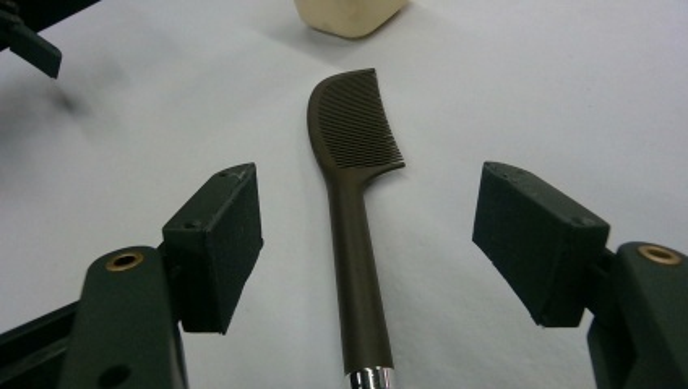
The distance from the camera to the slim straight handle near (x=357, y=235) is 0.169 m.
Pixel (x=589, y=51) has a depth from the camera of 0.231 m.
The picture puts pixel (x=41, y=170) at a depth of 0.279 m.
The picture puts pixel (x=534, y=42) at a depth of 0.247 m.
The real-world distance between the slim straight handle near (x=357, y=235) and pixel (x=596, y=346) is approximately 0.110 m.
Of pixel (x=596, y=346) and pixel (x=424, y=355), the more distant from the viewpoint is pixel (x=424, y=355).
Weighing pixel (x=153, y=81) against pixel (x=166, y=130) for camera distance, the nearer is pixel (x=166, y=130).
